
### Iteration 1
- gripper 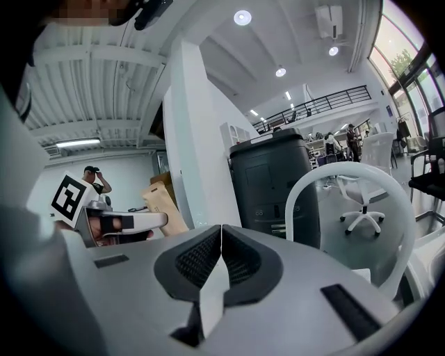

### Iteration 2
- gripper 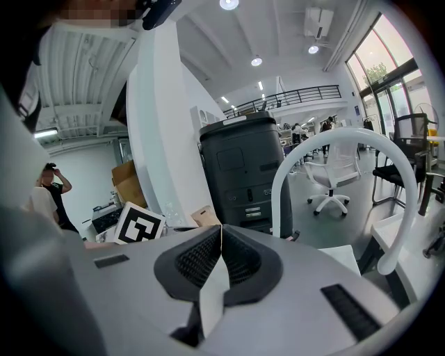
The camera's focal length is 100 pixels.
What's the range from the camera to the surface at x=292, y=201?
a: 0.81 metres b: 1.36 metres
b: 1.36 metres
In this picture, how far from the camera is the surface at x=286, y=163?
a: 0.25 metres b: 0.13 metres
b: 0.13 metres
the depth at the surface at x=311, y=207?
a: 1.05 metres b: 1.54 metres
a: 1.05 metres
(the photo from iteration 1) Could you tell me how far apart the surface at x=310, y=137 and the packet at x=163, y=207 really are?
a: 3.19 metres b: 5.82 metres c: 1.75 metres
b: 5.82 metres
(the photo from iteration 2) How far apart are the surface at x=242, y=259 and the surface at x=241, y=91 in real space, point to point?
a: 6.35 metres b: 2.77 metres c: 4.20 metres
a: 6.35 metres
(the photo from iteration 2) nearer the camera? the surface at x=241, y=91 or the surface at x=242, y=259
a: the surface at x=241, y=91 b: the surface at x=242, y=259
b: the surface at x=242, y=259
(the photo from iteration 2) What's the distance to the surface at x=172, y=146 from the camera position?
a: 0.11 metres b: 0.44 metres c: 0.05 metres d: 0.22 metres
b: 0.44 metres
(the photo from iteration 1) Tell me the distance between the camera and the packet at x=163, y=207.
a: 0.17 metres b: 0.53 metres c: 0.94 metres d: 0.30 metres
a: 0.17 metres
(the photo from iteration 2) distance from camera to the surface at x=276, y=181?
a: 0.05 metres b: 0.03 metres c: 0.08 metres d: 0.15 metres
d: 0.15 metres
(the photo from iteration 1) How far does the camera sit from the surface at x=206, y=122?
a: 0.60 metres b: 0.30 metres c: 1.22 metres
a: 0.60 metres
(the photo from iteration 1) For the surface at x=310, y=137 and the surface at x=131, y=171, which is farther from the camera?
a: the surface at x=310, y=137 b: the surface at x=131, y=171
a: the surface at x=310, y=137
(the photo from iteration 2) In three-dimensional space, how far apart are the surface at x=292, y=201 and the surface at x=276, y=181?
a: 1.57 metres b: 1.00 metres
a: 1.57 metres
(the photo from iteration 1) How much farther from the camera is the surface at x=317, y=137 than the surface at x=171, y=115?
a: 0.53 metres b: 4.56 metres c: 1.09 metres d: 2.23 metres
d: 2.23 metres
